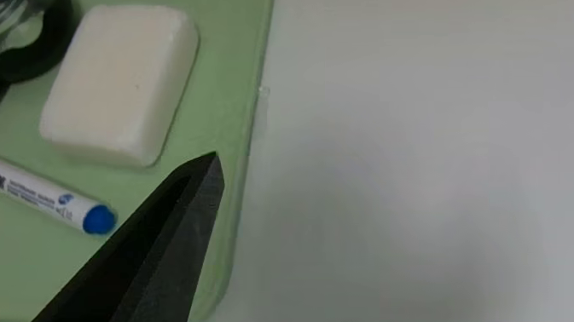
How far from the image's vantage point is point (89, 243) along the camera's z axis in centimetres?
30.2

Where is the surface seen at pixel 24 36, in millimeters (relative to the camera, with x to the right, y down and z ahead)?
(-138, -66, 329)

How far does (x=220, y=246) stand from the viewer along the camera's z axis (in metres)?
0.280

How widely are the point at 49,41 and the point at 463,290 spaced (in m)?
0.266

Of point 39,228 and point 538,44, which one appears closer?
point 538,44

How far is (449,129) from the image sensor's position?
27.3cm

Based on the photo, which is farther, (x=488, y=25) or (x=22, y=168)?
(x=22, y=168)

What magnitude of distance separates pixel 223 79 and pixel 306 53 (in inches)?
1.89

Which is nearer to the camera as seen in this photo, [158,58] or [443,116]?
[443,116]

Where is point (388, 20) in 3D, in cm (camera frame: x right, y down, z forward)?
(5.8, -7.9, 30.9)

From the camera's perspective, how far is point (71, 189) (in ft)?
1.047

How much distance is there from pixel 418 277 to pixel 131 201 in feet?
0.506

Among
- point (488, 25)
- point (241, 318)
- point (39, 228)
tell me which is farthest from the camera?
point (39, 228)

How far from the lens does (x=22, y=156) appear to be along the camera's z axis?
337 mm

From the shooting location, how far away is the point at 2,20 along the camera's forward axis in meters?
0.315

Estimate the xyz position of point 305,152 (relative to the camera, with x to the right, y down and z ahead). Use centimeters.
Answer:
(1.1, -0.4, 29.1)

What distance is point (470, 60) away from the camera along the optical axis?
0.286 m

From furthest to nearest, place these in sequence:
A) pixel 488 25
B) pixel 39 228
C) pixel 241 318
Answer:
1. pixel 39 228
2. pixel 488 25
3. pixel 241 318

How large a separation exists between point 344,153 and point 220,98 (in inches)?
3.09

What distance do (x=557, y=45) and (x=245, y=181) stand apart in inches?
7.02

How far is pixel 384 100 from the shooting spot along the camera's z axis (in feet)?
0.951

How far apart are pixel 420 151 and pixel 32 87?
231 millimetres

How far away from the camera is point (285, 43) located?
321mm
